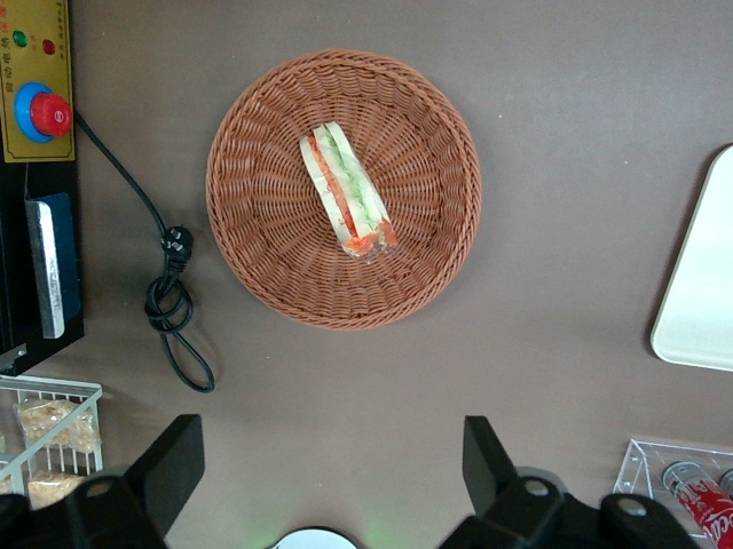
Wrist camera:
Operator: need distance the sandwich at x=347, y=191 to the basket at x=246, y=253
Robot: Taking depth into account, the sandwich at x=347, y=191 and the basket at x=246, y=253 are 0.157 m apart.
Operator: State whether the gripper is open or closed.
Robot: It's open.
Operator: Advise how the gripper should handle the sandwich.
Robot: Grip it gently across its narrow sides so the soft bread and filling aren't squashed.
Operator: Which is closer: the basket at x=246, y=253, the sandwich at x=347, y=191?
Robot: The basket at x=246, y=253 and the sandwich at x=347, y=191 differ in depth, and the closer of them is the sandwich.
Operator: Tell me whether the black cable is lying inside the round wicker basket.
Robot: No, it's outside the basket.
